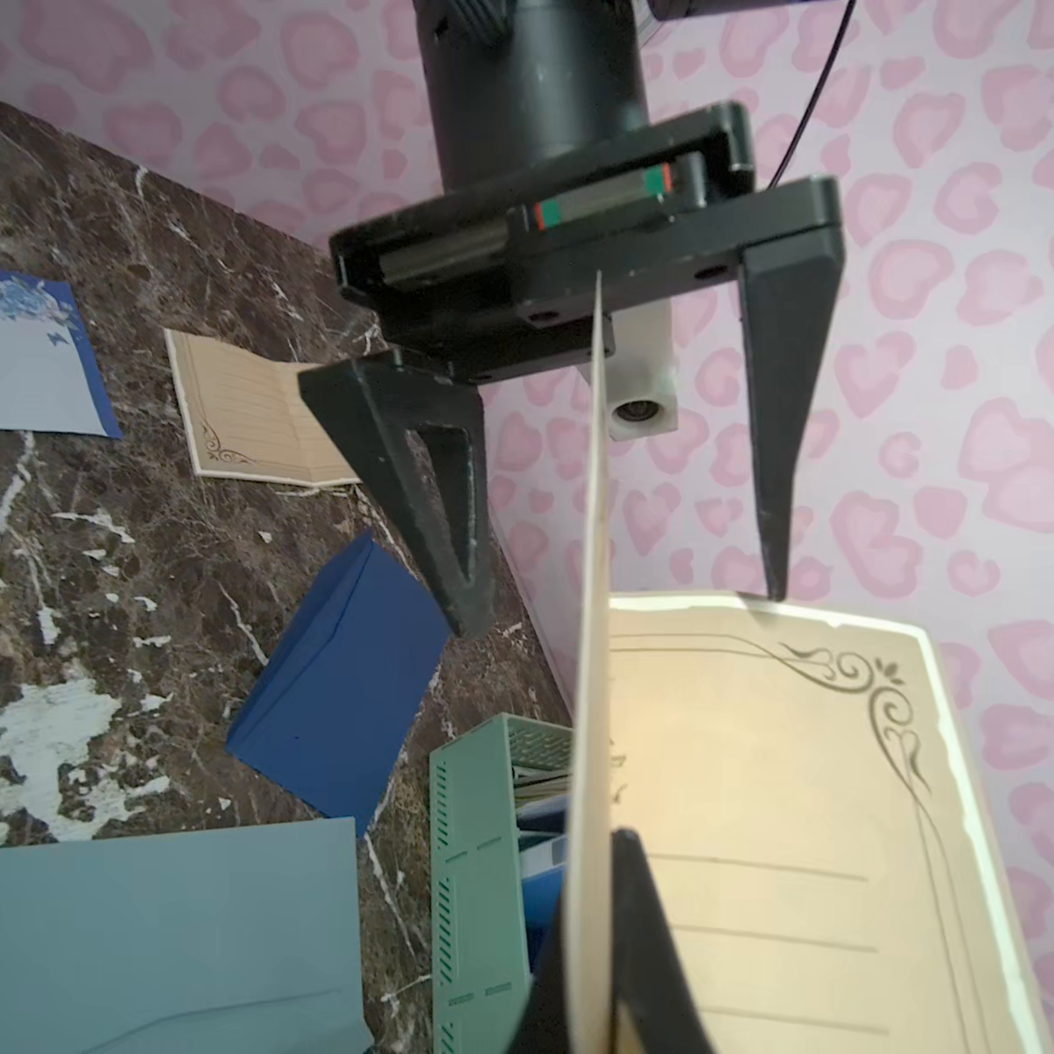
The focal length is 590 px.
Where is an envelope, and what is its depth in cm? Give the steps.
Position in the image: (319, 730)
Endpoints: (282, 637), (415, 713)
Size in the image = sqrt((415 - 282)^2 + (713 - 637)^2) = 153 px
Physical size: about 12.3 cm
Depth = focal length * physical size / size in the image = 590 * 12.3 / 153 = 47.4 cm
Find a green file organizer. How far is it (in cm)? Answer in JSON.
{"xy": [482, 975], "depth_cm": 38.8}
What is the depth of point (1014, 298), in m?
0.52
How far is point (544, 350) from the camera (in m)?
0.17
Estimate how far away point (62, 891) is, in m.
0.29
